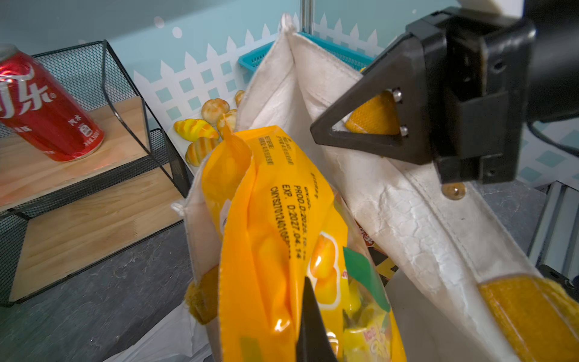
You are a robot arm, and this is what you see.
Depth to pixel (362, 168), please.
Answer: In this image, the depth of pixel (362, 168) is roughly 6.2 in.
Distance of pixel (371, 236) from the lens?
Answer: The camera is separated from pixel (371, 236) by 6.5 in.
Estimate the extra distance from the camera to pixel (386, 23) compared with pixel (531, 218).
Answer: The range offset of pixel (386, 23) beyond pixel (531, 218) is 4.7 in.
